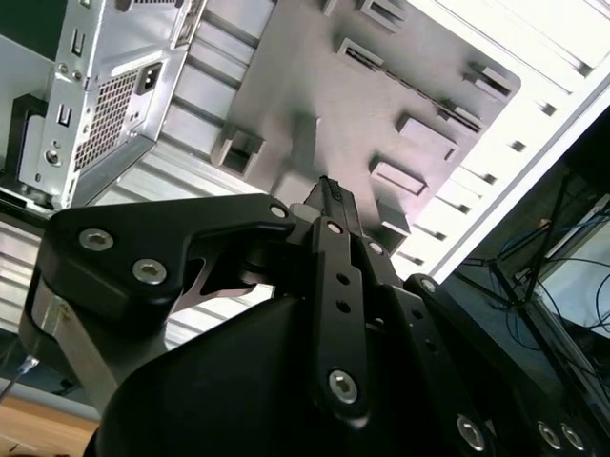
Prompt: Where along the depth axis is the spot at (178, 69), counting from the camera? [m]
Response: 0.329

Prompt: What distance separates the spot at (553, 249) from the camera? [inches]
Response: 44.7

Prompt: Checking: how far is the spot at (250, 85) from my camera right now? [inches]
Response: 13.2

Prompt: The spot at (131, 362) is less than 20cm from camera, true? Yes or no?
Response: Yes

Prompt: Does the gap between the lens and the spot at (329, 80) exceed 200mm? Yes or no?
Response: Yes

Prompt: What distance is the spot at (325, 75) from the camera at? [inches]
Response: 13.0

